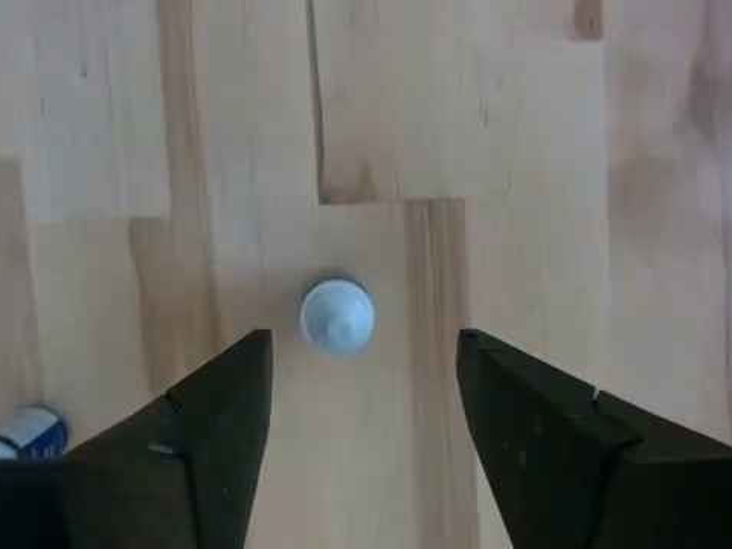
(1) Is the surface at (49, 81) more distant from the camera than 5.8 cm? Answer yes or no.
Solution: Yes.
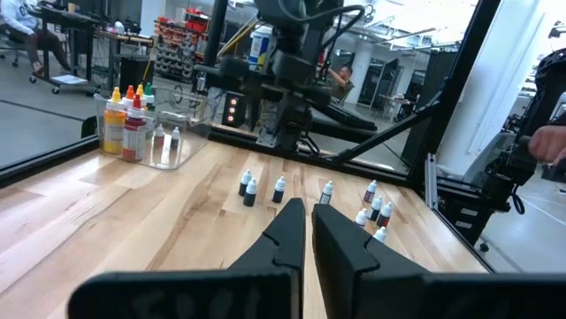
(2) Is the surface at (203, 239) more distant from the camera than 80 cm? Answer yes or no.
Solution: No.
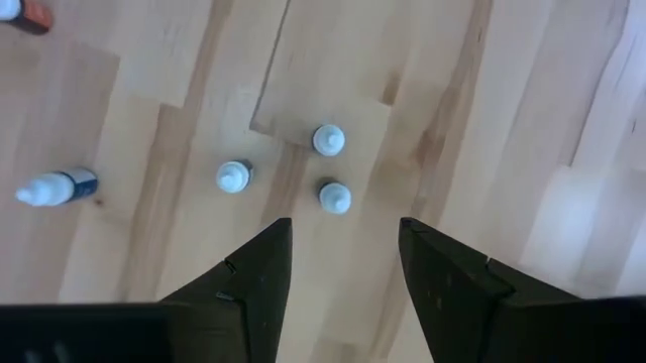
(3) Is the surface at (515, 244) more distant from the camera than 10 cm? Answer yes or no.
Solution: Yes.
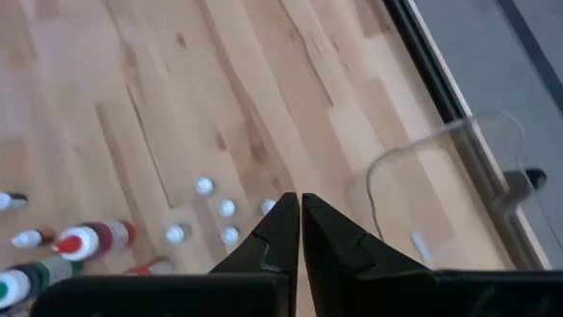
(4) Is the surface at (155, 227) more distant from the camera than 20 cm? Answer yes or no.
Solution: Yes.
